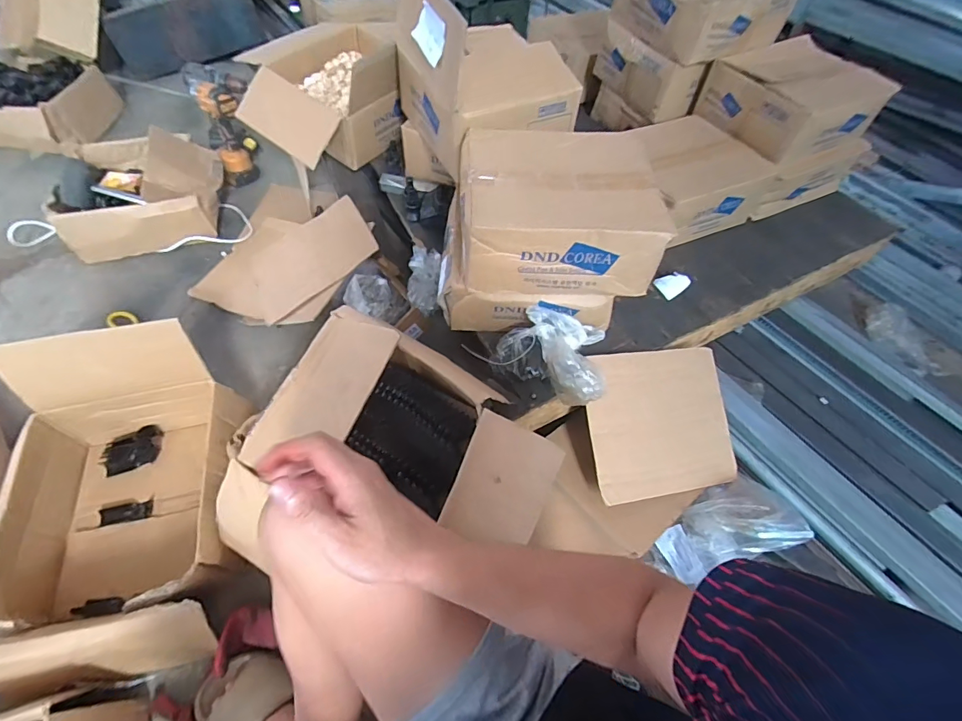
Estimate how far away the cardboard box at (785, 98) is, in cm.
107.8
